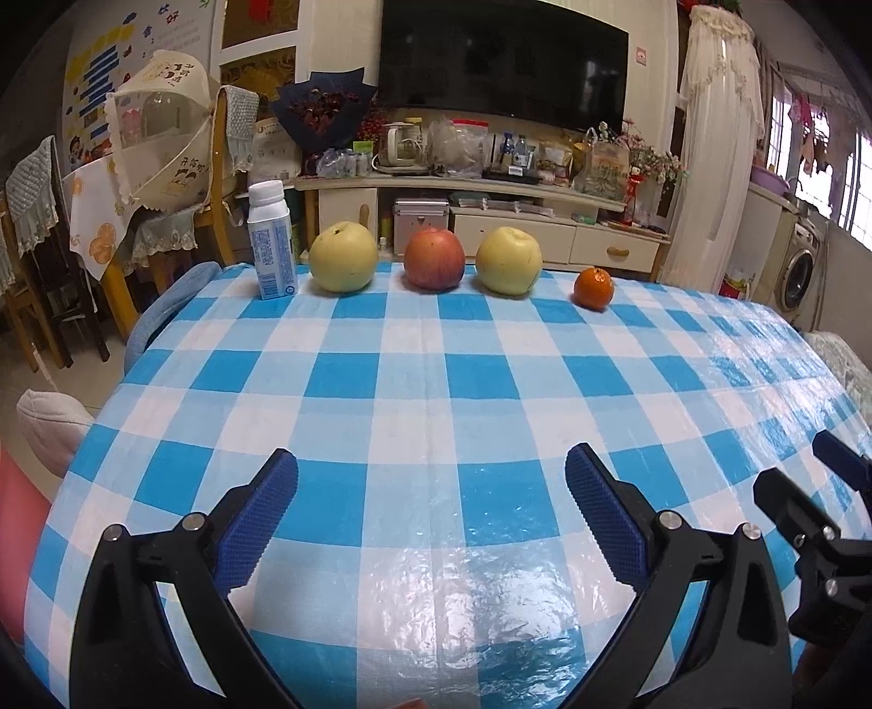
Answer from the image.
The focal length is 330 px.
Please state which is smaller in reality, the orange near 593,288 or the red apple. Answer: the orange
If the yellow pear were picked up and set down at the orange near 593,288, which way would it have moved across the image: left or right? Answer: right
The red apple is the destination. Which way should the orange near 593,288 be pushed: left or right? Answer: left
